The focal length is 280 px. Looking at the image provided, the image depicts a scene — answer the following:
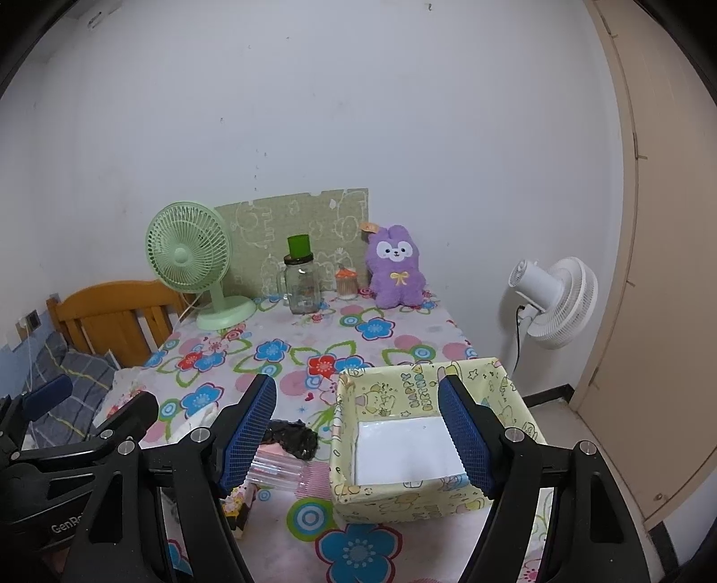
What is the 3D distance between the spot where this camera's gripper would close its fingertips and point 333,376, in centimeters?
33.6

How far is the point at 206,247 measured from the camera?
0.506 metres

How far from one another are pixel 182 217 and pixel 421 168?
23.55 inches

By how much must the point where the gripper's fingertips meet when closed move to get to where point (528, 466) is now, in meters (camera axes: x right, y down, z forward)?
(0.047, 0.007, -0.073)

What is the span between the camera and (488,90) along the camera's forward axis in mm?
552

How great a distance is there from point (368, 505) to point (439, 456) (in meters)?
0.138

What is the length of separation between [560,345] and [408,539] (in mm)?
676

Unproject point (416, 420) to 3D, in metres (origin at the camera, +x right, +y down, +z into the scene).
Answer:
(0.078, 0.147, 0.333)

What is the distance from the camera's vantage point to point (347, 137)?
0.619 metres

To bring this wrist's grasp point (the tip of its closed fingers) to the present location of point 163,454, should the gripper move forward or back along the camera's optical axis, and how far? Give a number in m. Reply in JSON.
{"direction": "back", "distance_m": 0.069}

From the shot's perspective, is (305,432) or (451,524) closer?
(451,524)

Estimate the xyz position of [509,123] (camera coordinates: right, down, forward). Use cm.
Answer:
(45.9, -55.1, 59.5)

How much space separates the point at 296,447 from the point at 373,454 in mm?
93

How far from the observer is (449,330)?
0.555 m

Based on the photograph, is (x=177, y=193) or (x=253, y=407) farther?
(x=177, y=193)

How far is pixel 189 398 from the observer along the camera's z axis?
15.91 inches

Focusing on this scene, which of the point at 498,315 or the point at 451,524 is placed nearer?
the point at 451,524

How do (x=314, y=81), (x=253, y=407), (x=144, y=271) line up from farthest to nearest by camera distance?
(x=144, y=271) > (x=314, y=81) > (x=253, y=407)

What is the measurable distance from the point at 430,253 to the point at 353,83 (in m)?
0.532

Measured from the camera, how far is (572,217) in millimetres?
719

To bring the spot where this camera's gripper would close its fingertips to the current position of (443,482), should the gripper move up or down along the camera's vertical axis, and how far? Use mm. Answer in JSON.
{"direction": "down", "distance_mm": 97}

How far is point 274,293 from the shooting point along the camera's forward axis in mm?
792

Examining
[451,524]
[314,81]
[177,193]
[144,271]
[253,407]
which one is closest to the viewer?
[253,407]

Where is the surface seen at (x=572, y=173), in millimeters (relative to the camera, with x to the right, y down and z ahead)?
(747, -462, 650)

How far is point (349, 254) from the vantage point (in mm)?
758

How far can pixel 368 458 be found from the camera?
0.956 feet

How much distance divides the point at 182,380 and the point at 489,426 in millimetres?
542
